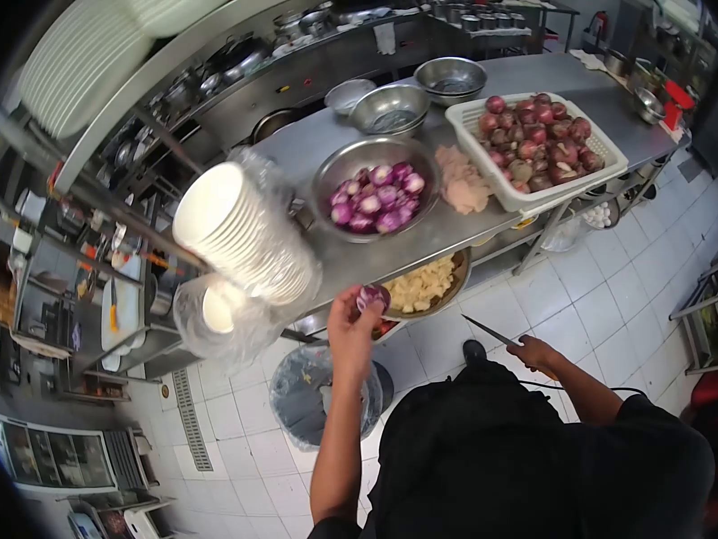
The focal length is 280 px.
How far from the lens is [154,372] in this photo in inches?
64.05

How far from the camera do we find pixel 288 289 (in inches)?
19.92

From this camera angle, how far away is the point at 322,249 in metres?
0.657

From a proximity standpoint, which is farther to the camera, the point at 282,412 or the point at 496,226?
the point at 282,412

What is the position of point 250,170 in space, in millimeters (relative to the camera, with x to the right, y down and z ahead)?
(-164, -147, 371)

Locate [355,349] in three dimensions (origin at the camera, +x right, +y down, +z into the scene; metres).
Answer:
(-0.006, 0.105, 0.356)

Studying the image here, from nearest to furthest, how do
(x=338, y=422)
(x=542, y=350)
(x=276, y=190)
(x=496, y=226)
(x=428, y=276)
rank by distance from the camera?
(x=338, y=422)
(x=276, y=190)
(x=542, y=350)
(x=496, y=226)
(x=428, y=276)

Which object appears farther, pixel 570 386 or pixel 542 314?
pixel 542 314

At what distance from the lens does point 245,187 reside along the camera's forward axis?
0.345m

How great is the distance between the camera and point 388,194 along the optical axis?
0.592 meters

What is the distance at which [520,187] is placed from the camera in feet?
1.457

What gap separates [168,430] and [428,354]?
1.955m

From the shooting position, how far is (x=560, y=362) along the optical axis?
0.404 m

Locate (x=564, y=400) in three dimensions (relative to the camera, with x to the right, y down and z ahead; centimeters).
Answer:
(36.2, 23.5, 34.8)

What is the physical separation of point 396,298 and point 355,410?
0.512m

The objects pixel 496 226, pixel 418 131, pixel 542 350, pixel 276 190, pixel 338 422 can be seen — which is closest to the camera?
pixel 338 422

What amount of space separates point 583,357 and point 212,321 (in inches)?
64.95

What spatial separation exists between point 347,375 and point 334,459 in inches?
5.00

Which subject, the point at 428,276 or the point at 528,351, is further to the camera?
the point at 428,276

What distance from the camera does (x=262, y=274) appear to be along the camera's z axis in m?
0.432

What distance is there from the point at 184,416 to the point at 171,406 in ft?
0.510

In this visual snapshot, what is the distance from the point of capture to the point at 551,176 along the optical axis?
1.422ft

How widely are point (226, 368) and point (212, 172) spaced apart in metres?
0.370
